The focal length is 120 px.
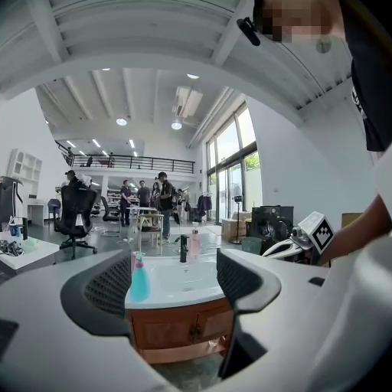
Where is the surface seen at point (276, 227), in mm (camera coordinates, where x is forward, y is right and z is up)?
(1700, 1310, -505)

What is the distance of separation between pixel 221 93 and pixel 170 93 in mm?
2593

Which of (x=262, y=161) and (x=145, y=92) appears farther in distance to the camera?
(x=145, y=92)

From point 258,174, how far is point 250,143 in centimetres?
105.7

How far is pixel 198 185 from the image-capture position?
6.88m

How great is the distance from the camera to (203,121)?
5246 millimetres

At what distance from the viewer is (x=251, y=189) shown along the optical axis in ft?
12.33

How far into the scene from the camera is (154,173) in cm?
628.4

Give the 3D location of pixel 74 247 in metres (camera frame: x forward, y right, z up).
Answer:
(1.071, -1.767, -0.799)

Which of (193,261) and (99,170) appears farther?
(99,170)

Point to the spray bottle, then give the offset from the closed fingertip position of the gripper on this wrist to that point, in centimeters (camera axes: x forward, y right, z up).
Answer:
(137, 279), offset (22.6, -19.3, -26.0)

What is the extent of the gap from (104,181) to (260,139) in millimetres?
7350

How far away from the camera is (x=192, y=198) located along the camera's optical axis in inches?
287.44

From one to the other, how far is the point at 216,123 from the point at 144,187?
4.50m

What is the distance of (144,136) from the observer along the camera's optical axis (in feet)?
20.93

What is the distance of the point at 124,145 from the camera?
6.74 m

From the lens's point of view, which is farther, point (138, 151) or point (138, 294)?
point (138, 151)

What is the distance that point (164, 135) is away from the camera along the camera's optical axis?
22.392 ft
